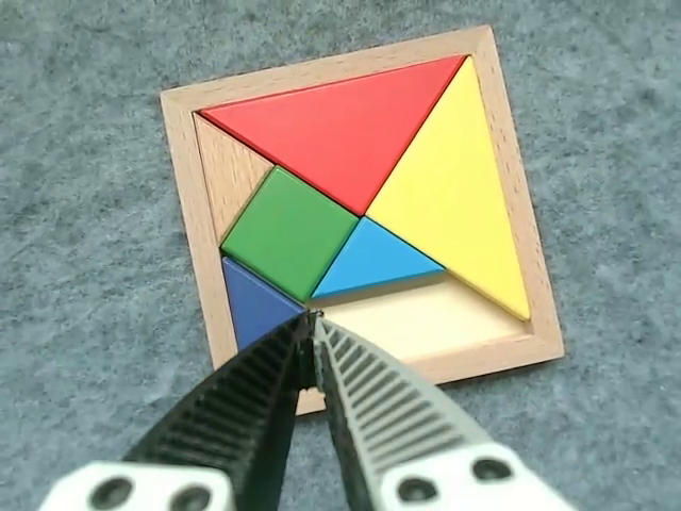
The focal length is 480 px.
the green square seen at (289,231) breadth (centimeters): 4
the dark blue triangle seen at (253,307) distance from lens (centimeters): 17
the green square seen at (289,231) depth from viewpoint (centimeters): 17
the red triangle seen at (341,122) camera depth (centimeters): 17
